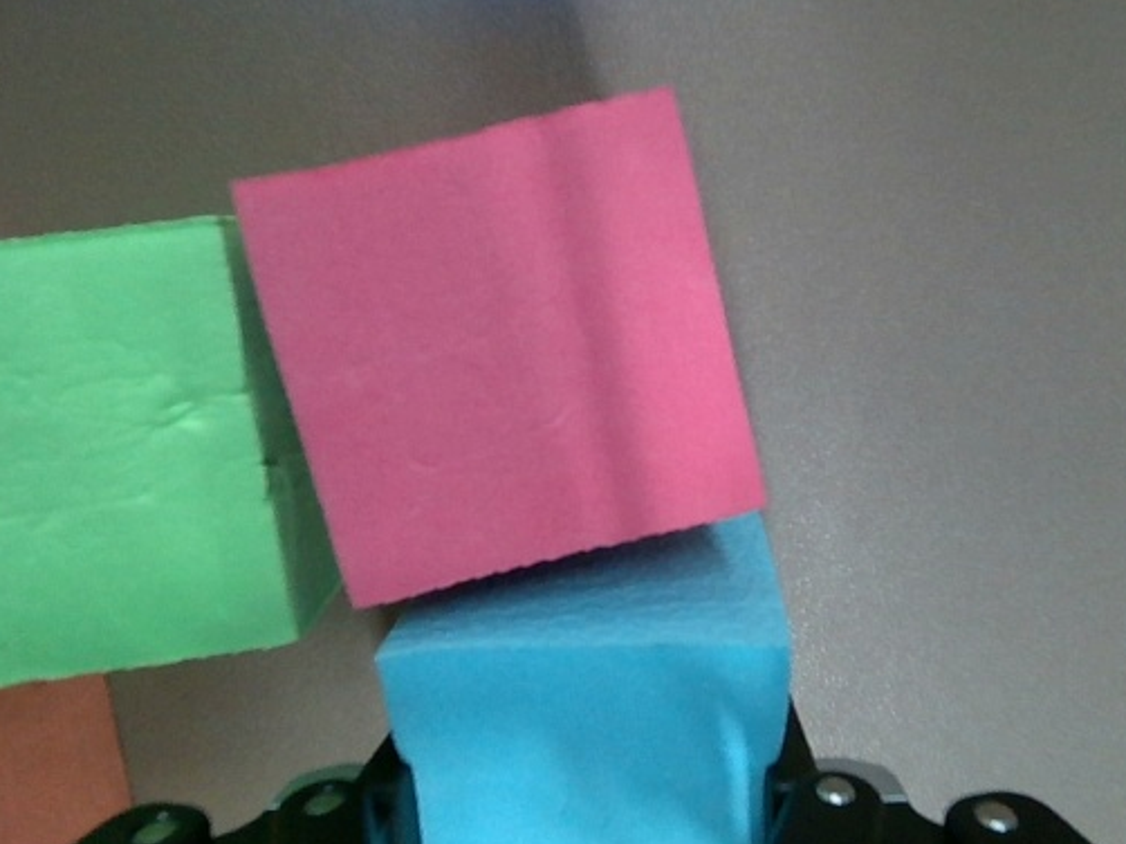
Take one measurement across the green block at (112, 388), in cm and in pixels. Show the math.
Actual size ≈ 5.5 cm
Edges: (96, 231), (141, 664)
Apparent size = √((141 − 96)² + (664 − 231)²) = 435 px
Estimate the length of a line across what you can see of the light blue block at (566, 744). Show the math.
Actual size ≈ 5.3 cm
Edges: (413, 767), (784, 713)
Apparent size = √((784 − 413)² + (767 − 713)²) = 375 px
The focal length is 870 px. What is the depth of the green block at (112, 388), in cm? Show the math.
Depth = focal length × actual size / apparent size = 870 × 5.5 / 435 = 11.0 cm
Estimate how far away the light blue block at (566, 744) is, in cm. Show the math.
Depth = focal length × actual size / apparent size = 870 × 5.3 / 375 = 12.3 cm
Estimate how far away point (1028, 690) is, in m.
0.191
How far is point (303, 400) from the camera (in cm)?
10.8
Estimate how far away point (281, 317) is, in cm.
10.6
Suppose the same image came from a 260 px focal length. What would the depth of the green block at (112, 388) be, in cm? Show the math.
Depth = focal length × actual size / apparent size = 260 × 5.5 / 435 = 3.3 cm
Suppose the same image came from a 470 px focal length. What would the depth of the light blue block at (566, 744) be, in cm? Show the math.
Depth = focal length × actual size / apparent size = 470 × 5.3 / 375 = 6.6 cm
